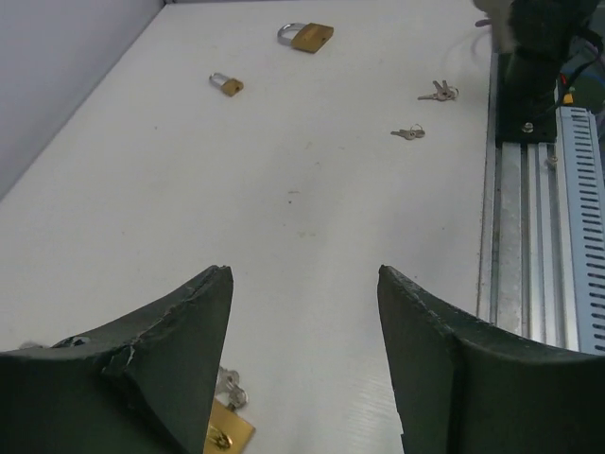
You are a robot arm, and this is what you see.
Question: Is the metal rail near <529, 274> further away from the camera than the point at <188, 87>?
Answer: nope

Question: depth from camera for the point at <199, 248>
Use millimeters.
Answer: 469 mm

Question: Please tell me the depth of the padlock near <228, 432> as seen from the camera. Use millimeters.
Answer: 336 mm

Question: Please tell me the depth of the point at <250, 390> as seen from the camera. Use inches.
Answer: 14.5 in

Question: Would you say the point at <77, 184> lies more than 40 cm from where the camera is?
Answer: yep

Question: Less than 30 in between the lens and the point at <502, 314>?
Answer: yep

